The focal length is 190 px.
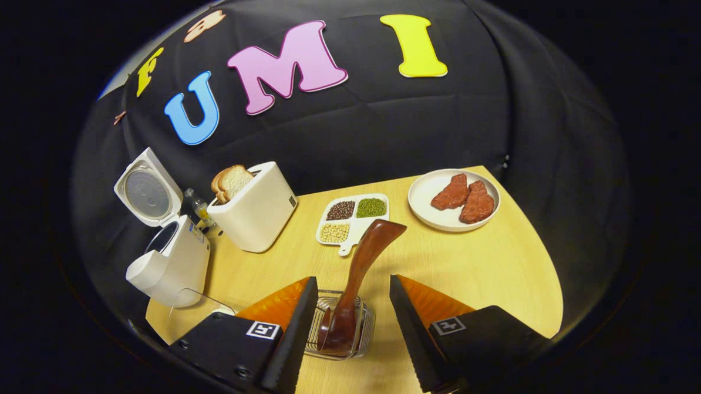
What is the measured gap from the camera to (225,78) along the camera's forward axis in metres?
0.420

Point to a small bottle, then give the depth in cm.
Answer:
(196,206), 52.4 cm

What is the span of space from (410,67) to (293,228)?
618 millimetres

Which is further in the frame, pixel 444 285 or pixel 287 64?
pixel 287 64

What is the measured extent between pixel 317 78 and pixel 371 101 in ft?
0.591

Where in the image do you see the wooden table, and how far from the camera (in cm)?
(490, 262), 22.7 cm

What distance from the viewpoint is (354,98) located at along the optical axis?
1.587 ft

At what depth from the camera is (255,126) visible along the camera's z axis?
549 millimetres

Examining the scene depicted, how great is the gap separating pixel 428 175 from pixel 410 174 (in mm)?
178

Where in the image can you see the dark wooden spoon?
(361, 268)

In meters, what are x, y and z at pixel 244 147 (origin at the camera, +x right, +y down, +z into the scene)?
(-0.393, -0.210, 0.597)

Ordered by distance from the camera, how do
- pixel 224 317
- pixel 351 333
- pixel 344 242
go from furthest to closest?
pixel 344 242, pixel 351 333, pixel 224 317

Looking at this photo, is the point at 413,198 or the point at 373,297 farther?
the point at 413,198

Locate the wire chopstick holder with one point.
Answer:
(365, 333)

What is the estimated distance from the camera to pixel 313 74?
0.436 meters

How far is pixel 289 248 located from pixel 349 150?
384mm

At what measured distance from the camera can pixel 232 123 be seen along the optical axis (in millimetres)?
536

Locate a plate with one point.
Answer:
(425,215)

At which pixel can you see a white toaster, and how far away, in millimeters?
[255,210], 378 millimeters

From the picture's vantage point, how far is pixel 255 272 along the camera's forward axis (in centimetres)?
35.9

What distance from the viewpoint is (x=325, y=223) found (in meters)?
0.433

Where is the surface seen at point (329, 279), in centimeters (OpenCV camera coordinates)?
(-3.8, 16.7, 30.6)

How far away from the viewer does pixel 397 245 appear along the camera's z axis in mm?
331
